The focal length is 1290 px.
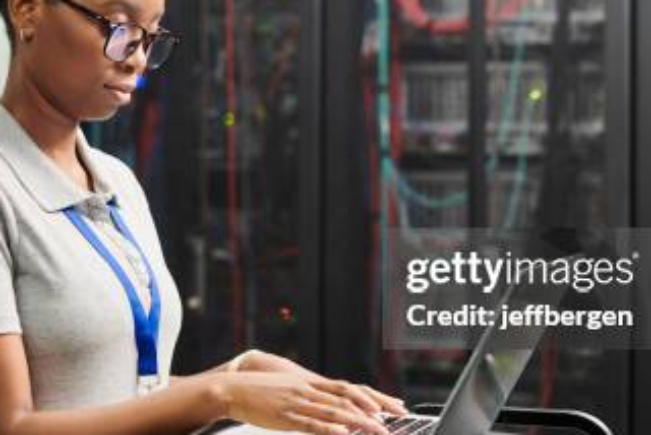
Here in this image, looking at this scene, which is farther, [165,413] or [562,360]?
[562,360]

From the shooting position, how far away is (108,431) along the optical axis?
1338mm

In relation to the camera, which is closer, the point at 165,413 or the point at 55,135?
the point at 165,413

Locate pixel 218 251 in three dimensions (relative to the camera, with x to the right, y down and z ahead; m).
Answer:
(-0.28, 0.09, 3.39)

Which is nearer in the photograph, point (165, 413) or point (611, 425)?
point (165, 413)

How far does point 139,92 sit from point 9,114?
71.5 inches

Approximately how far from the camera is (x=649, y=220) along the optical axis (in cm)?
311

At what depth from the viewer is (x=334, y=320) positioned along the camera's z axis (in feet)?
10.9

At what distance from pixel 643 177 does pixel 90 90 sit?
1861 millimetres

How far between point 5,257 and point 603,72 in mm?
2045

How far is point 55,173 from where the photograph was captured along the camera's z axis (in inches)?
61.0

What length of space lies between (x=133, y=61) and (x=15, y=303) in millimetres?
341

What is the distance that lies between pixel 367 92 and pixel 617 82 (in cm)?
63

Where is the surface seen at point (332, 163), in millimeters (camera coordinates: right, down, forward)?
(18, -137, 3280)

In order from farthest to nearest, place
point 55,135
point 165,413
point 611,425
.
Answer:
1. point 611,425
2. point 55,135
3. point 165,413

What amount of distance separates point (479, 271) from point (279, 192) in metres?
0.55

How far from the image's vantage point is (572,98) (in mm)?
3223

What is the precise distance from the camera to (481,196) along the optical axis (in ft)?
10.6

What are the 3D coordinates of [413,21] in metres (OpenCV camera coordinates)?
(0.23, -0.50, 3.29)

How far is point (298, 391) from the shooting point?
1.32m

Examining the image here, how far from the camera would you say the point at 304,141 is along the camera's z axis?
326 cm

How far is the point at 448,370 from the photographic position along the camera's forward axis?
3.39 meters

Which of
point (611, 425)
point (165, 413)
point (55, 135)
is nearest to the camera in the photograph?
point (165, 413)
